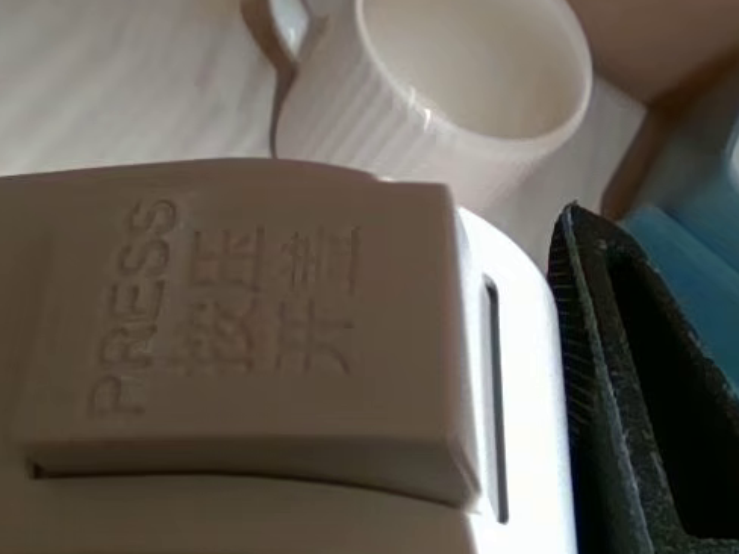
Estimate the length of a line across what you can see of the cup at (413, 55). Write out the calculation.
True size ~ 13.1 cm
Edge pixels: (272, 17), (588, 102)
Size in the image = sqrt((588 - 272)**2 + (102 - 17)**2) = 327 px
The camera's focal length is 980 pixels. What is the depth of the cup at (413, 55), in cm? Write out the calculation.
Distance = focal length * true size / size in the image = 980 * 13.1 / 327 = 39.3 cm
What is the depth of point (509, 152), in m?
0.33
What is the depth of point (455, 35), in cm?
37.8
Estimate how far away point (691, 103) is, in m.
0.50
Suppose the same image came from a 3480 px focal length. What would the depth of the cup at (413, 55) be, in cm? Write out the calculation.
Distance = focal length * true size / size in the image = 3480 * 13.1 / 327 = 139.4 cm
